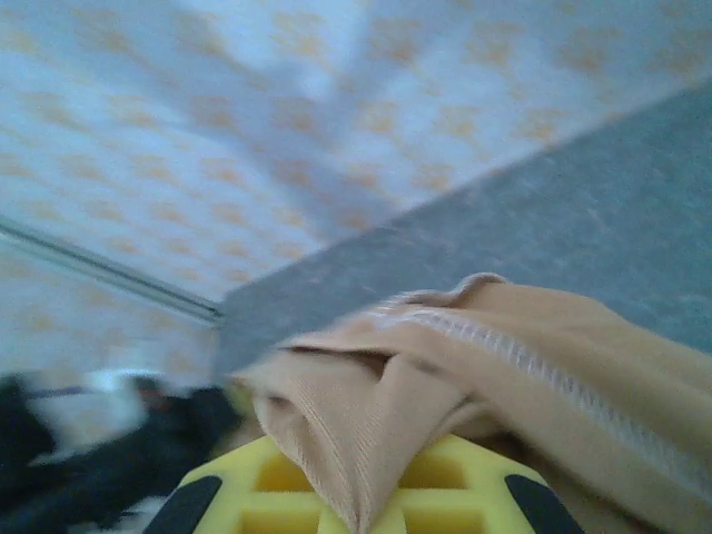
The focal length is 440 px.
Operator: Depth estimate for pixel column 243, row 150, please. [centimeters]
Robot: About 54.7 centimeters.
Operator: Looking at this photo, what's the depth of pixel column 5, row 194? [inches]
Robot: About 24.5 inches.
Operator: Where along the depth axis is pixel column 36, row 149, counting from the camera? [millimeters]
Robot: About 547 millimeters.
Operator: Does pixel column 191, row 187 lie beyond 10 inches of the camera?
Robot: Yes.
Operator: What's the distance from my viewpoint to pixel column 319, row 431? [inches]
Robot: About 2.8 inches.
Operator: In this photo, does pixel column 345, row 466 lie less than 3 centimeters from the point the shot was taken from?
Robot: No.
